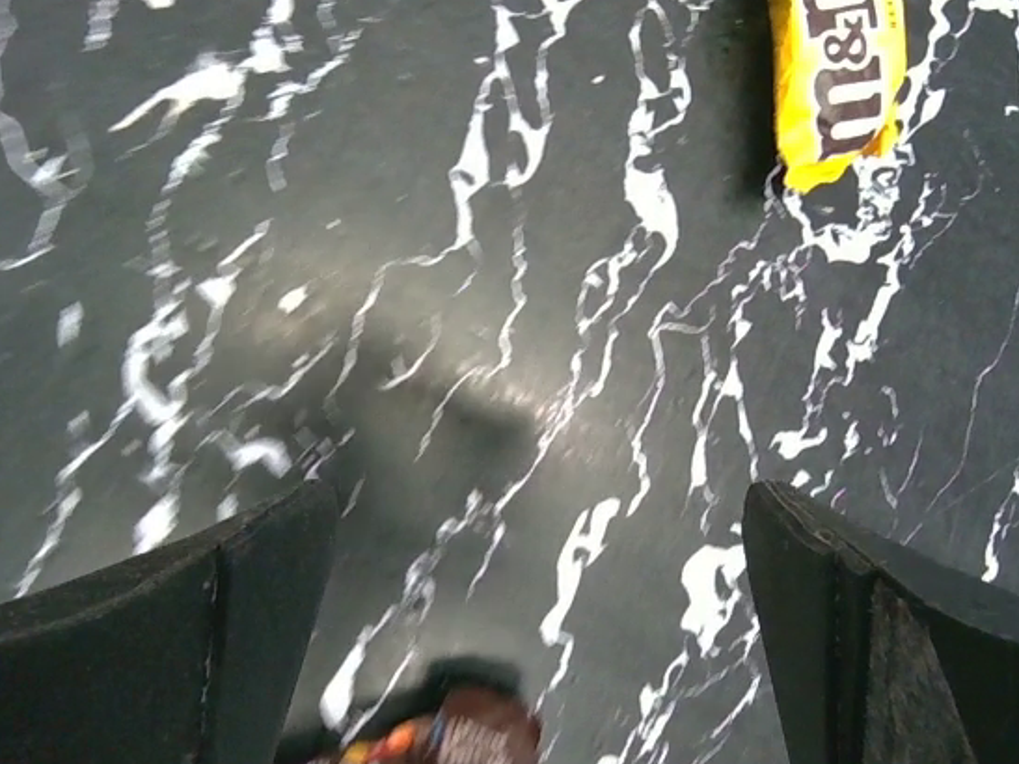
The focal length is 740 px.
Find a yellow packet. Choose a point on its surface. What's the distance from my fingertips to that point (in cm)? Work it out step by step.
Where the fingertips would meet: pixel (540, 494), depth ≈ 14.9 cm
Yellow packet: pixel (833, 4), depth ≈ 23.2 cm
Forward = object depth − fingertip depth = 23.2 − 14.9 = 8.3 cm
Right of the fingertips ≈ 8.9 cm
Down from the fingertips ≈ -14.7 cm
Straight-line distance = √(forward² + right² + down²) = √(8.3² + 8.9² + (-14.7)²) = 19.1 cm
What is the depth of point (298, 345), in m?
0.221
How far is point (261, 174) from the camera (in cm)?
21.5
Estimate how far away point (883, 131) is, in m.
0.251
